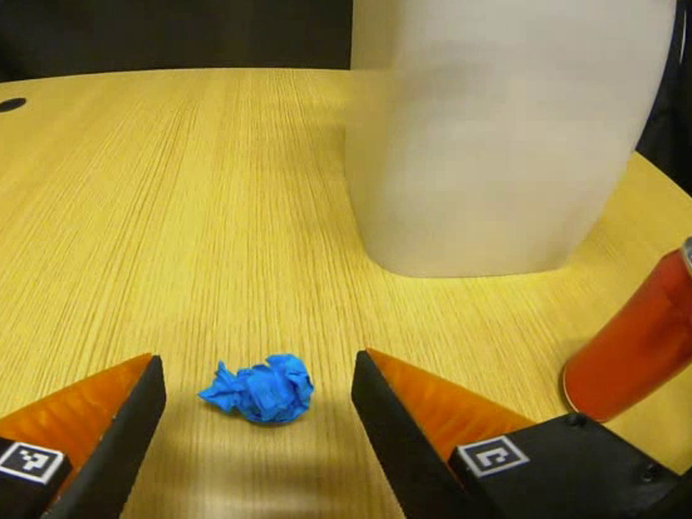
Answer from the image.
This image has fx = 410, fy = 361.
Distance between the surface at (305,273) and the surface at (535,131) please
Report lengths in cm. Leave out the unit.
15.8
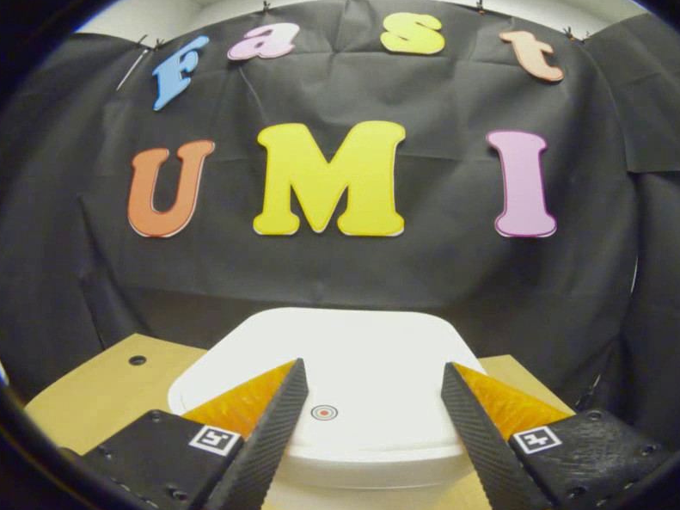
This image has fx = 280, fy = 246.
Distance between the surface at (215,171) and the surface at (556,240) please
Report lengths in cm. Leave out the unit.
87.5
